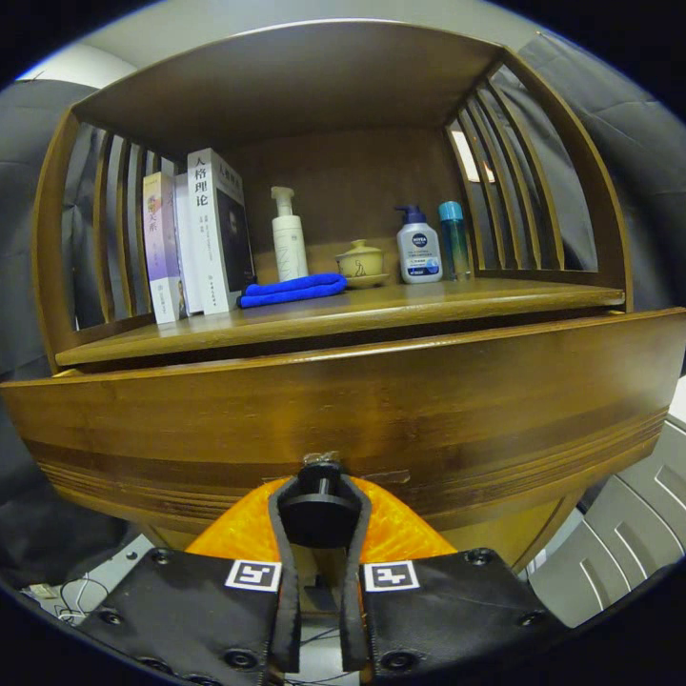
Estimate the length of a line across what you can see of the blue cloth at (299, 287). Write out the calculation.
Real size ~ 13.4 cm
Opposite edges: (239, 297), (345, 281)
Size in pixels = sqrt((345 - 239)**2 + (297 - 281)**2) = 107 px
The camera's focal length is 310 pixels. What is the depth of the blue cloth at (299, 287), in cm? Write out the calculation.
Depth = focal length * real size / size in pixels = 310 * 13.4 / 107 = 38.8 cm
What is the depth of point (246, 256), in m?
0.46
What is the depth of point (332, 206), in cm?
49.2
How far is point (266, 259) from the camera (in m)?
0.52
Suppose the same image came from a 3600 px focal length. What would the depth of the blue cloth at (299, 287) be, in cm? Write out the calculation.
Depth = focal length * real size / size in pixels = 3600 * 13.4 / 107 = 450.8 cm
